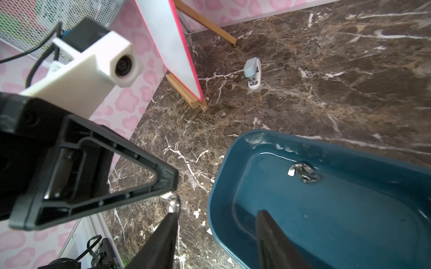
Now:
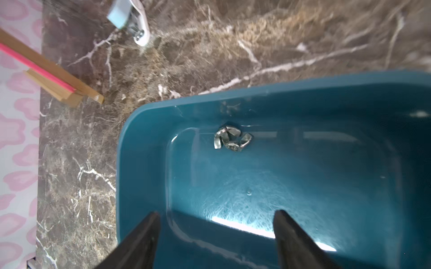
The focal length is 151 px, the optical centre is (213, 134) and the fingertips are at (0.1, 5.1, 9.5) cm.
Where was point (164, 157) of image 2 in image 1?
[245, 165]
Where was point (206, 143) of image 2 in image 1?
[282, 168]
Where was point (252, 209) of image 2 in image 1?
[305, 228]
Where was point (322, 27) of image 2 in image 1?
[397, 129]
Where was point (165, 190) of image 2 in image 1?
[236, 187]
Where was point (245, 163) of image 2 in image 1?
[309, 194]
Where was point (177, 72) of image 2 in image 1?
[273, 115]
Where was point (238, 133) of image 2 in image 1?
[310, 171]
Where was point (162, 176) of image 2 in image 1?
[238, 177]
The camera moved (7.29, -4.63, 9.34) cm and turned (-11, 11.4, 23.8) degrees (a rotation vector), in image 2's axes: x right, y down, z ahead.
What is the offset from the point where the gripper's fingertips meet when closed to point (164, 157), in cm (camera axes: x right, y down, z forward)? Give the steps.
Match in image 1: (245, 165)
Lens distortion: small
With the camera's turn undone = (245, 165) rotated by (11, -11.4, -23.8) degrees = (219, 127)
Disparity in x = 219 - 164 = 55 px
Pixels from centre = 219 - 213 = 6 px
Depth = (focal length * move right - pixels from centre * move ahead) / disparity = (151 * 7.29 - 6 * 9.34) / 55 = (1100.79 - 56.04) / 55 = 1044.75 / 55 = 19.0 cm
Right of the camera: about -6.1 cm
Down from the camera: about 2.6 cm
From the fingertips = (right, down, depth) - fingertips = (-6.1, 2.6, 19.0) - (0.1, 5.1, 9.5) = (-6.2, -2.5, 9.5) cm
Is that point where the fingertips would close? no
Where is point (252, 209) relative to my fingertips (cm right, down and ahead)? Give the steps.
Match in image 1: (305, 228)
Lens distortion: small
With the camera's turn undone = (305, 228) rotated by (11, -11.4, -23.8) degrees = (283, 154)
Disparity in y = 154 - 209 = -55 px
Pixels from centre = 154 - 134 = 20 px
Depth = (focal length * move down - pixels from centre * move ahead) / disparity = (151 * (-4.63) - 20 * 9.34) / (-55) = (-699.13 - 186.8) / (-55) = -885.93 / (-55) = 16.1 cm
Right of the camera: about 4.2 cm
Down from the camera: about 7.5 cm
From the fingertips = (right, down, depth) - fingertips = (4.2, 7.5, 16.1) - (0.1, 5.1, 9.5) = (4.1, 2.4, 6.6) cm
Is that point where the fingertips would close? no
